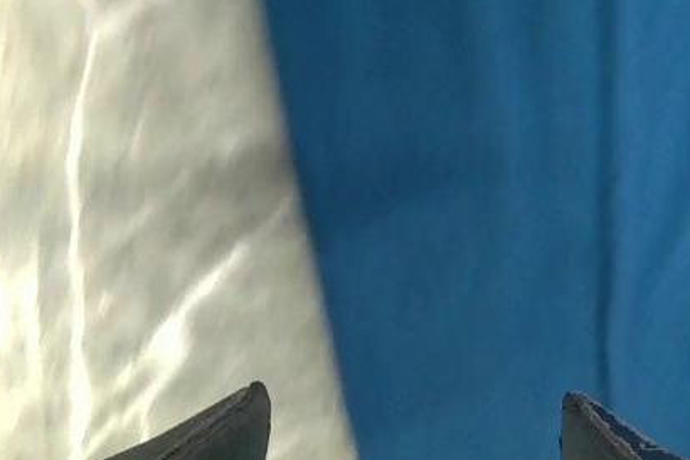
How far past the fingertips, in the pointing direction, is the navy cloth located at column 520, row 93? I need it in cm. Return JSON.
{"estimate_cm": 13.4}
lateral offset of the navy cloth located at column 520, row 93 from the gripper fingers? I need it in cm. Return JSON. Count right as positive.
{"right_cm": 3.4}
